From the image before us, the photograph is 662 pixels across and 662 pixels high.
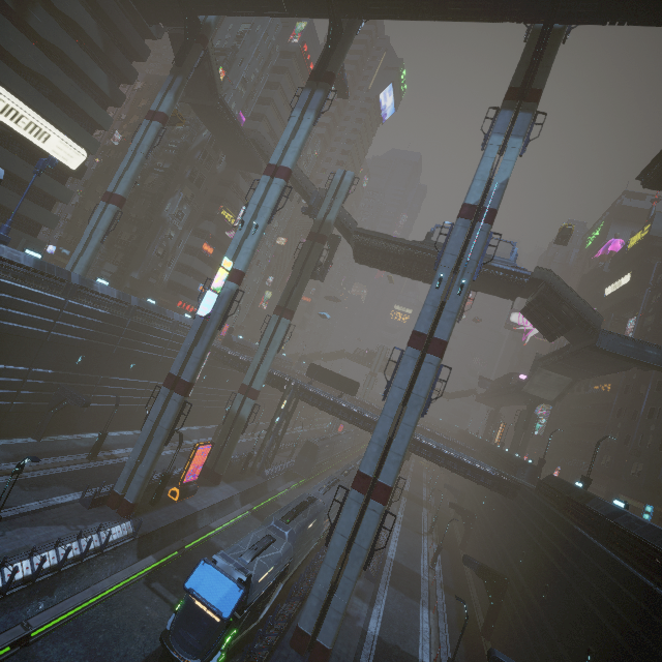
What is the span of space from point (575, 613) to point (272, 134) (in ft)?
216

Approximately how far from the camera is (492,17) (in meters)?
22.5

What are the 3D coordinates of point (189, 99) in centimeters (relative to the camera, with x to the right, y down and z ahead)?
(-1697, -2778, 3978)

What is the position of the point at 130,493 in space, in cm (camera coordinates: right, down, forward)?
(-1396, 1137, 2309)

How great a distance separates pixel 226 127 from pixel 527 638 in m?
56.8

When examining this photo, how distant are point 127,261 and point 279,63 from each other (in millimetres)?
40553

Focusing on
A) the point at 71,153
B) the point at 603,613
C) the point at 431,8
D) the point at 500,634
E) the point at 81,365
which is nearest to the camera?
the point at 603,613

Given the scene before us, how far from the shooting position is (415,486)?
67.6 metres

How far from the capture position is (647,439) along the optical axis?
3322cm

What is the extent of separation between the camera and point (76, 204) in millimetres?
50719

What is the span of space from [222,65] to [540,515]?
64280 mm

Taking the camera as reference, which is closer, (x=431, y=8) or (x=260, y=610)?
(x=260, y=610)

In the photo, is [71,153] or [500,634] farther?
[71,153]

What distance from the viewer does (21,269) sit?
23.7 metres

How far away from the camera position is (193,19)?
31.7 meters

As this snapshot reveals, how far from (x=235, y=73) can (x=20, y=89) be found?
28205 mm

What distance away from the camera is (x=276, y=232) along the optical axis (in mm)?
71688

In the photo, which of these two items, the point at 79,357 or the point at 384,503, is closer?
the point at 384,503

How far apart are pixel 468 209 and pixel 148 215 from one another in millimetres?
40842

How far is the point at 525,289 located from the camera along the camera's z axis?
33469 mm

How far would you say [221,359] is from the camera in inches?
1745

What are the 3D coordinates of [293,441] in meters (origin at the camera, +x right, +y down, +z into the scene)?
(-7.16, 20.89, 62.78)

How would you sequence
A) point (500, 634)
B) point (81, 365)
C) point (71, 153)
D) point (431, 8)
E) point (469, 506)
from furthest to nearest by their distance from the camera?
point (469, 506), point (71, 153), point (81, 365), point (500, 634), point (431, 8)
